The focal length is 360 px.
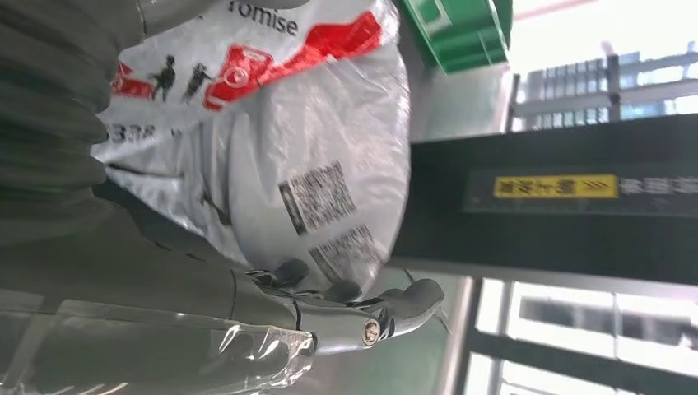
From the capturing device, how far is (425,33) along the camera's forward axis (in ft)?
1.269

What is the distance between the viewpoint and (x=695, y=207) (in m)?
0.183
